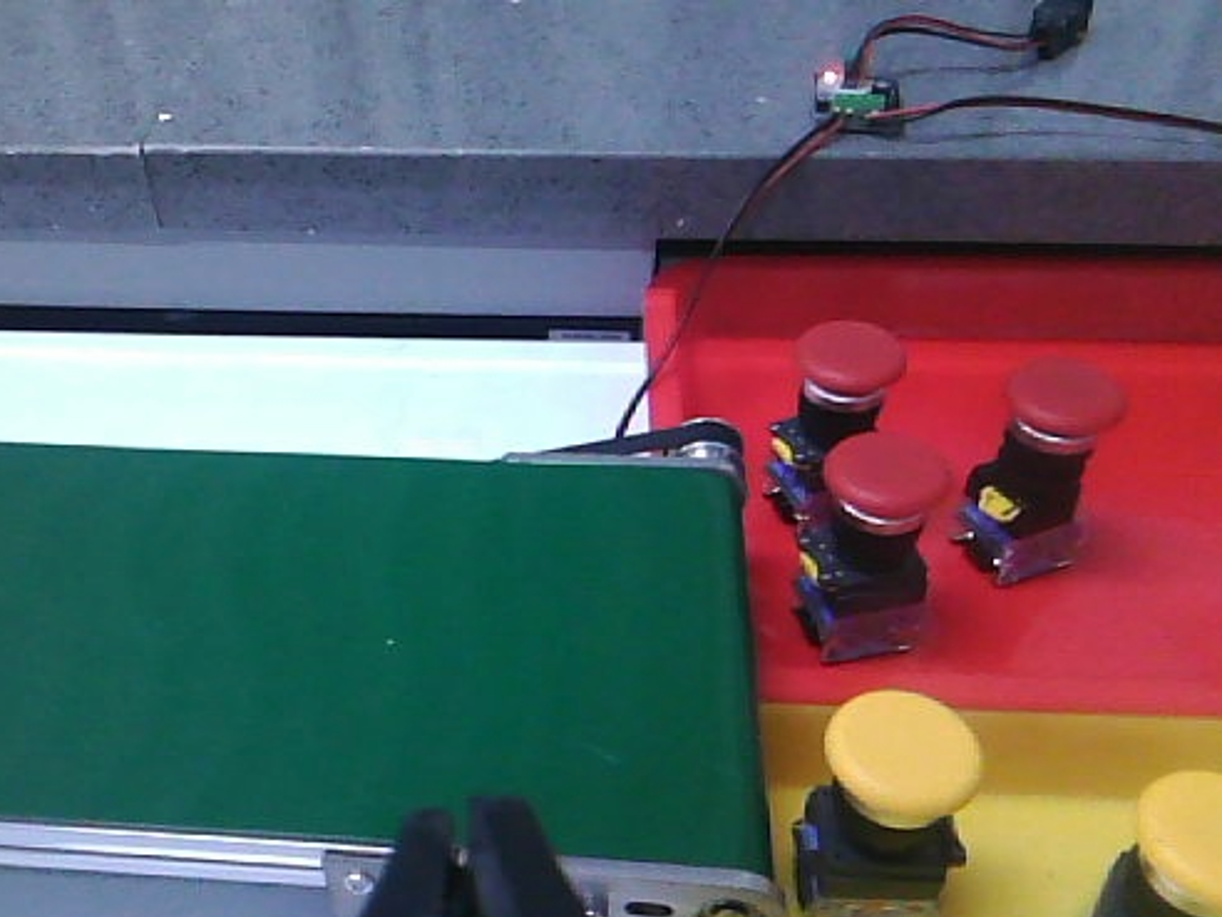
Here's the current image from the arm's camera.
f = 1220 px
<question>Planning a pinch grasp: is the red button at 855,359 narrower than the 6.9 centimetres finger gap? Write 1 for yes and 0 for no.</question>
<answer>1</answer>
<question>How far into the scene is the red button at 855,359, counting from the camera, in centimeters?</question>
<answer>42.2 centimetres.</answer>
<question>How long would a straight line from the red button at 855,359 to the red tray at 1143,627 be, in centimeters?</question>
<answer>13.8 centimetres.</answer>
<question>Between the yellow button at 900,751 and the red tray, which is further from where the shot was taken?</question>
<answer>The red tray.</answer>
